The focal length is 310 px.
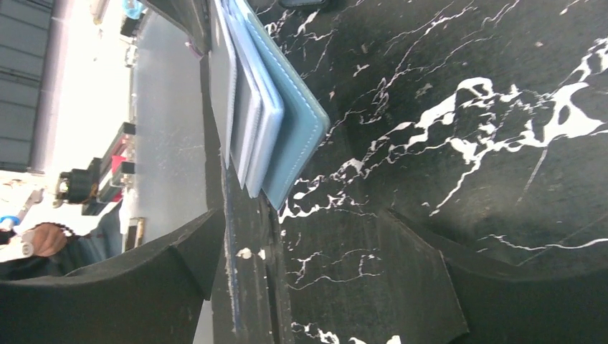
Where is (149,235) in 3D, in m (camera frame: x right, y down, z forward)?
(-0.311, 0.121, 0.620)

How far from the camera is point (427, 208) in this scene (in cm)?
20.6

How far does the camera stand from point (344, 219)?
25.7 cm

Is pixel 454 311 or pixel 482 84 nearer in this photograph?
pixel 454 311

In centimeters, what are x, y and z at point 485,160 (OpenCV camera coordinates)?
(10.7, -0.8, 18.3)

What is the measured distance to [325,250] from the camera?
0.881ft

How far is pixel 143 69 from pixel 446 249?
908mm

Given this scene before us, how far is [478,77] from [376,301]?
16.7cm

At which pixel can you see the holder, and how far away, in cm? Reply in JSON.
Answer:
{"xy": [293, 107], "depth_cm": 11.8}

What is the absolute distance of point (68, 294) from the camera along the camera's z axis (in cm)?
5.0

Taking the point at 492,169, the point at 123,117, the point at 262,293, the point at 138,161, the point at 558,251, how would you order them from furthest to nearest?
the point at 123,117 → the point at 138,161 → the point at 262,293 → the point at 492,169 → the point at 558,251

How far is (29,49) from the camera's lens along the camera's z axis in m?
2.011

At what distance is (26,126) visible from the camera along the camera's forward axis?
73.14 inches

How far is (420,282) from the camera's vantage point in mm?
94

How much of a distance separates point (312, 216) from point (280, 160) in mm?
151

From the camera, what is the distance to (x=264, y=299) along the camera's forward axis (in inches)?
12.92

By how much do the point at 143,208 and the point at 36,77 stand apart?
2032mm

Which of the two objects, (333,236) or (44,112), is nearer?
(333,236)
